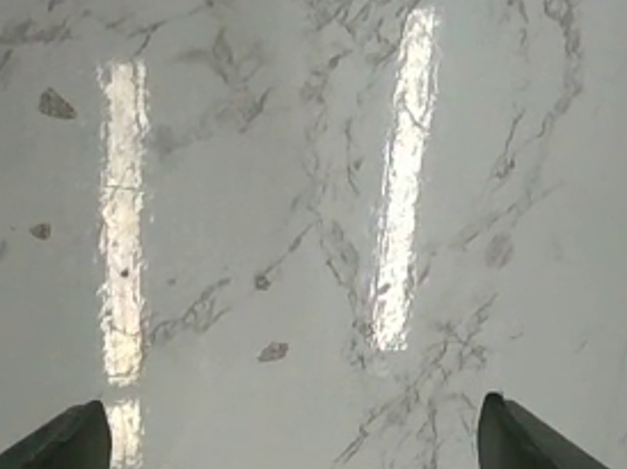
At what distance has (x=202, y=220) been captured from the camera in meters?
0.265

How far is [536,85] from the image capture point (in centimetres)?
31.4

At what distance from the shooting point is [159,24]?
24.4 cm

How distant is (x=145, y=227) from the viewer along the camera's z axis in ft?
0.842

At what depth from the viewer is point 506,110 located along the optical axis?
31.0cm

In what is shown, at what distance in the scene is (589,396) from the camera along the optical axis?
1.225 feet

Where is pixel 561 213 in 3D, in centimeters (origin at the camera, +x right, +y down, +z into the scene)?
(9.2, -0.7, 33.6)

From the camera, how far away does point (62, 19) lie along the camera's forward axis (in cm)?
23.1

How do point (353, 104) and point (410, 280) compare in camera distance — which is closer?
point (353, 104)

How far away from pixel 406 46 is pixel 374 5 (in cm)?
1.7

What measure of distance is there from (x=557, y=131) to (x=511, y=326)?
0.241ft

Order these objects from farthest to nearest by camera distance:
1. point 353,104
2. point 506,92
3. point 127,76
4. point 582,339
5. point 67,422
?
point 582,339
point 506,92
point 353,104
point 127,76
point 67,422

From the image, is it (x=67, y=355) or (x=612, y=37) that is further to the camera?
(x=612, y=37)

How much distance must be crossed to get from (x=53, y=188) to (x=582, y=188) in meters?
0.195

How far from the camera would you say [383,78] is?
0.283 meters

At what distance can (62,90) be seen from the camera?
0.773ft

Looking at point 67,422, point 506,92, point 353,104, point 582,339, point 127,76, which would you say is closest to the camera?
point 67,422

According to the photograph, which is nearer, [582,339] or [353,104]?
[353,104]

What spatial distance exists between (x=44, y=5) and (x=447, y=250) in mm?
156

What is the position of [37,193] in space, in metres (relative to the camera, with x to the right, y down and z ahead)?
(-0.073, -0.011, 0.239)

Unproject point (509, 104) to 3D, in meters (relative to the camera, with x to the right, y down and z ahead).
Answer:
(0.066, -0.044, 0.310)

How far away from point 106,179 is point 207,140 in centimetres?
3.1

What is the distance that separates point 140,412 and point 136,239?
5.6 centimetres
